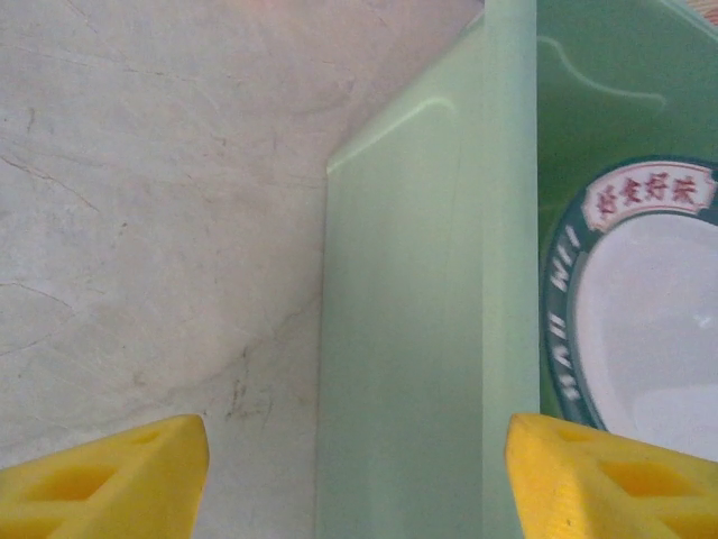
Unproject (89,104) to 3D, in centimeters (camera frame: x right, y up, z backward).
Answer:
(-15.0, 9.5, -24.9)

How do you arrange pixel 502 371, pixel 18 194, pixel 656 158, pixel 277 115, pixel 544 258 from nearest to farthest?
pixel 502 371 → pixel 544 258 → pixel 656 158 → pixel 18 194 → pixel 277 115

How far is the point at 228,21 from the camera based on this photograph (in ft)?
0.96

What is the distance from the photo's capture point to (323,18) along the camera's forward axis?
0.33 meters

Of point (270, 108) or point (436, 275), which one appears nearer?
point (436, 275)

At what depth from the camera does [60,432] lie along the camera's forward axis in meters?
0.23

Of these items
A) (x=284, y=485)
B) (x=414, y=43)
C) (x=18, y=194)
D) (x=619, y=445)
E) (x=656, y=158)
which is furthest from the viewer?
(x=414, y=43)

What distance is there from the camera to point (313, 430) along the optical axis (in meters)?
0.30

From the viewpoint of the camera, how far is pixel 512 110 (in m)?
0.14

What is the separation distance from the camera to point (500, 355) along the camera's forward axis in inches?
5.10

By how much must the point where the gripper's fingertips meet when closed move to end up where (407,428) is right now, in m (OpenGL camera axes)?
(0.023, -0.033, -0.097)

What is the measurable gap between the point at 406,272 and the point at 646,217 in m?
0.11

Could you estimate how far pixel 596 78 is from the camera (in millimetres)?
251

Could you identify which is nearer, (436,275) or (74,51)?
(436,275)

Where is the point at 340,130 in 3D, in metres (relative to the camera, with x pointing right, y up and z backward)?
(-0.009, 0.105, -0.329)

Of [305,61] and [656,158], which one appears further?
[305,61]

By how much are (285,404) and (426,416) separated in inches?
5.44

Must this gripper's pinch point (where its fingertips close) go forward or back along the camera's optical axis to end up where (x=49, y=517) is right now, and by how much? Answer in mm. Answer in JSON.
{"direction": "back", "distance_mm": 35}

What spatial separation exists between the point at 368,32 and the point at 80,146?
9.11 inches

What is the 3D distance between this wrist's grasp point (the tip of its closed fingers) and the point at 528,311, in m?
0.07

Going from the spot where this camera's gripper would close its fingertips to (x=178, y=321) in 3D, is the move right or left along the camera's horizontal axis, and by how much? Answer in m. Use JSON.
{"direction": "left", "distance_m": 0.104}

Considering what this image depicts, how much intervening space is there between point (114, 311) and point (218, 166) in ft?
0.35

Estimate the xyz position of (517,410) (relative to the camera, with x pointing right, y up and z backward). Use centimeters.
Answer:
(4.8, -4.1, -12.8)

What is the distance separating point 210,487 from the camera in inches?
10.29

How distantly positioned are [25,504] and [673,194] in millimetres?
248

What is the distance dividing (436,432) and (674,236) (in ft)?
0.47

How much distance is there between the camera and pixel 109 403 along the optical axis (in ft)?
0.79
